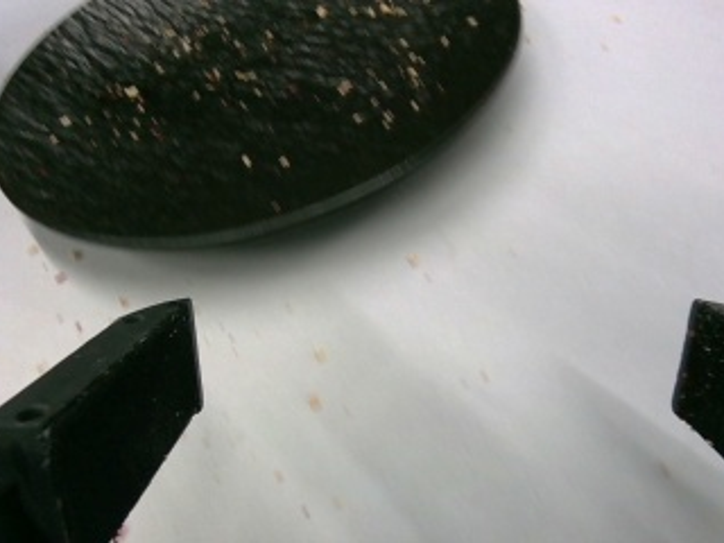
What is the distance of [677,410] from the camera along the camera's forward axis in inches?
3.17

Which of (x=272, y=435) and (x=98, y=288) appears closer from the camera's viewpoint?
(x=272, y=435)

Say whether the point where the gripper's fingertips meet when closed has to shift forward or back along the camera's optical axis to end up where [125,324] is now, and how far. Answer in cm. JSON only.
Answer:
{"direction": "back", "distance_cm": 3.0}

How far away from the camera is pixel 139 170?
7.01 inches

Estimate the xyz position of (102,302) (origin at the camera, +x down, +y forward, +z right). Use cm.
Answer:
(1.0, 16.3, -8.3)

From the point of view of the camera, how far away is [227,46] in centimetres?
22.3

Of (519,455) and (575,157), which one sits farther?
(575,157)

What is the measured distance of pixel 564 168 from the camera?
0.519ft

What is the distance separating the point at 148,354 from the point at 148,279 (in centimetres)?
9.6

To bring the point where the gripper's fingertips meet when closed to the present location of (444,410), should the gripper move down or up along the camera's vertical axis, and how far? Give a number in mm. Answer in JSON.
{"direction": "down", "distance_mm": 28}

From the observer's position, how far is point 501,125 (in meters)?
0.175

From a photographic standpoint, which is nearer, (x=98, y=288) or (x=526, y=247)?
(x=526, y=247)

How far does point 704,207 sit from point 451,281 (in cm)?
7.9

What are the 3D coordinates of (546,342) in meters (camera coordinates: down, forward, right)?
(0.019, 0.126, 0.049)

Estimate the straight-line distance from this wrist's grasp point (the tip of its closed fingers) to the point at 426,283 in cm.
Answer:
3.2

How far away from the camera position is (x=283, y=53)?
0.695 feet

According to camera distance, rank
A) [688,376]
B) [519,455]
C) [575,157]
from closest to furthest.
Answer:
[688,376] → [519,455] → [575,157]

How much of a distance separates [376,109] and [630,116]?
0.291 ft

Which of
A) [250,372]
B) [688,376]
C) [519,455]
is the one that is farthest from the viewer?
[250,372]

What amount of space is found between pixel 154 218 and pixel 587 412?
13.2 centimetres

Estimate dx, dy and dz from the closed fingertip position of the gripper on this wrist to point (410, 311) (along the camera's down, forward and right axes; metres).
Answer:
(0.005, 0.028, -0.001)

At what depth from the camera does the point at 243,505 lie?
119 mm

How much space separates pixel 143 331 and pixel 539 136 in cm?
14.3

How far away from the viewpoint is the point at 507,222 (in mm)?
150

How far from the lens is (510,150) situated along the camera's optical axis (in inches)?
6.60

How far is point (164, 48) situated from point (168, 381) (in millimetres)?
198

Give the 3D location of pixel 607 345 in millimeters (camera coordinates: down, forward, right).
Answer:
(19, 123, 63)
